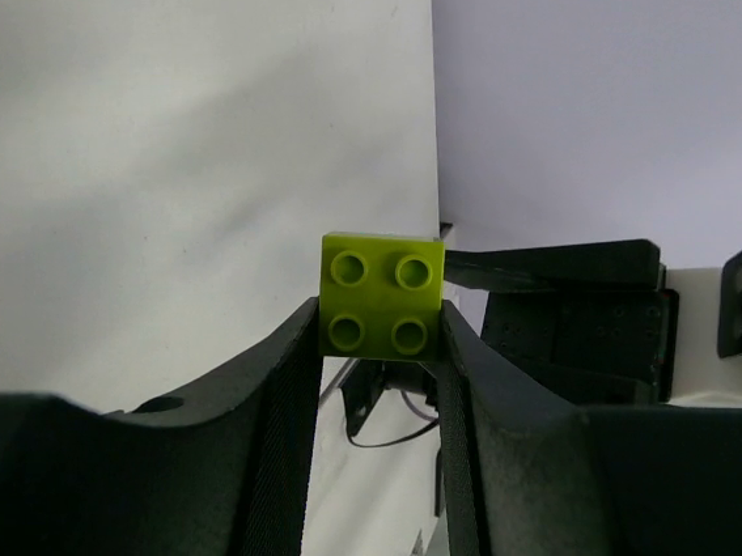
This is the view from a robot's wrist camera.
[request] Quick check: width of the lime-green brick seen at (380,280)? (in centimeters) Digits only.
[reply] 3.1
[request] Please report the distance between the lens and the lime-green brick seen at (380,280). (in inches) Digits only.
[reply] 5.2
